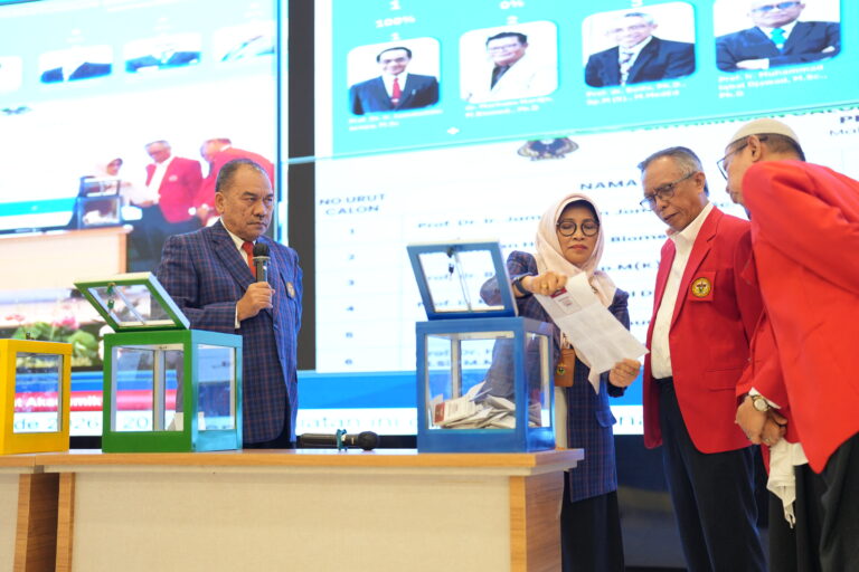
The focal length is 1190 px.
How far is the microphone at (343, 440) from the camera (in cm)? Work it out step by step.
Edges: (296, 439), (379, 440)
Actual size parallel to the image plane ≈ 21.9 cm
Size in pixels = sqrt((379 - 296)^2 + (440 - 439)^2) = 83 px
Distance = focal length * actual size / size in pixels = 1190 * 21.9 / 83 = 314.0 cm
